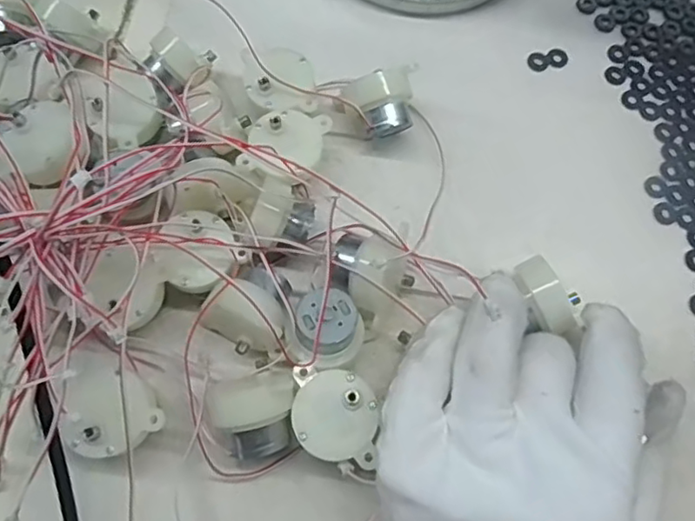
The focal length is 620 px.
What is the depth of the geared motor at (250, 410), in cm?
24.3
